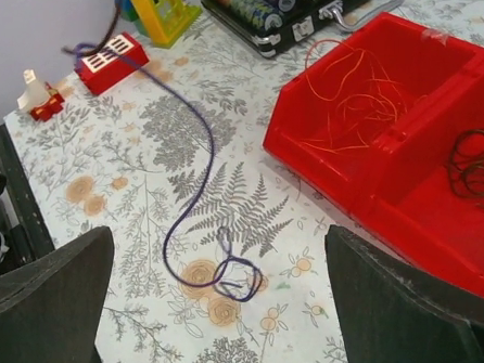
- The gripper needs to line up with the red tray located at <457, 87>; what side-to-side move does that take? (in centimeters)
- right by 19.2 cm
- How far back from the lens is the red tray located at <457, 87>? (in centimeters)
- 34.6 cm
